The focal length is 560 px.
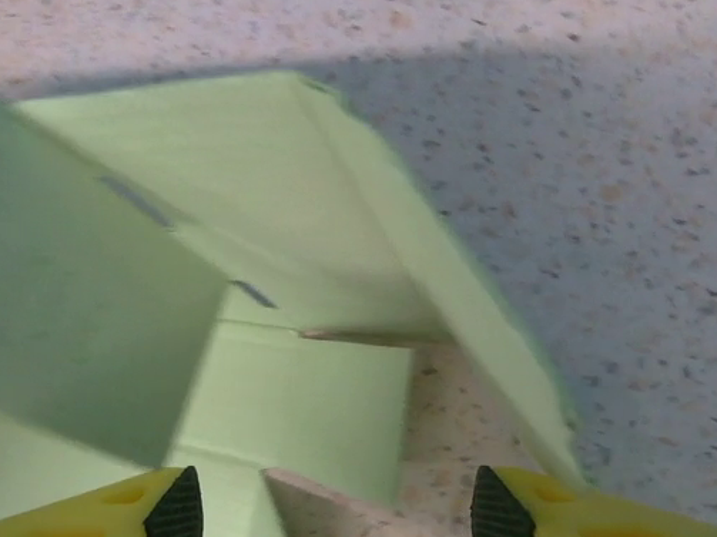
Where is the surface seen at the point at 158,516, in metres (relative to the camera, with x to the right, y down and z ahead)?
(-0.027, 0.033, 0.072)

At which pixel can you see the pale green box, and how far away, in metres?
[57, 299], 0.076 metres

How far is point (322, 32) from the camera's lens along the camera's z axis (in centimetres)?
18.2

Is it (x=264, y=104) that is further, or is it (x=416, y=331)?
(x=416, y=331)

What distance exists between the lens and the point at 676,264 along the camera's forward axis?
13.1cm

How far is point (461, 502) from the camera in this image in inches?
5.23

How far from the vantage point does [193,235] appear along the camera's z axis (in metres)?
0.101

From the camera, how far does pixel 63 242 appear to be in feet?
0.251

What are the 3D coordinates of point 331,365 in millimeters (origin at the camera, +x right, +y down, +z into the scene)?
(-7, 26, 150)

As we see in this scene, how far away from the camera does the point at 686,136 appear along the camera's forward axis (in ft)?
0.451

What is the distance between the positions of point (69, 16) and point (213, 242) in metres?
0.187

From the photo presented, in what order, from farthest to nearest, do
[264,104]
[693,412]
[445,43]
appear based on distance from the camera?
[445,43] > [693,412] > [264,104]

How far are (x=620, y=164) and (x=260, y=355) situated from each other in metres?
0.107

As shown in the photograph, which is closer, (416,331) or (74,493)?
(416,331)

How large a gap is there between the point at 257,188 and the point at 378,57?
108mm

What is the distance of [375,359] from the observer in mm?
146

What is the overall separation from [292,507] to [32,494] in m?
0.096

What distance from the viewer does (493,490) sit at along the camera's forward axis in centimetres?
8.3
